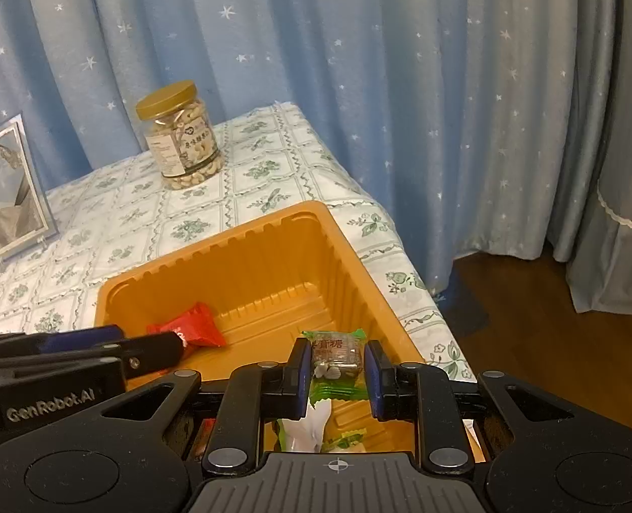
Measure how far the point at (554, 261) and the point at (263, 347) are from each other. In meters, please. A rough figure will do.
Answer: 1.32 m.
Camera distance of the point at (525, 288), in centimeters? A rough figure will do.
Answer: 118 cm.
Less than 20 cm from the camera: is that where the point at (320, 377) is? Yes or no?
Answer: Yes.
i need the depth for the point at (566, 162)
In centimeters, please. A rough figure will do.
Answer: 98 cm.
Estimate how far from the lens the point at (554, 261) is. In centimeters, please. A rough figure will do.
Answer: 123 cm.
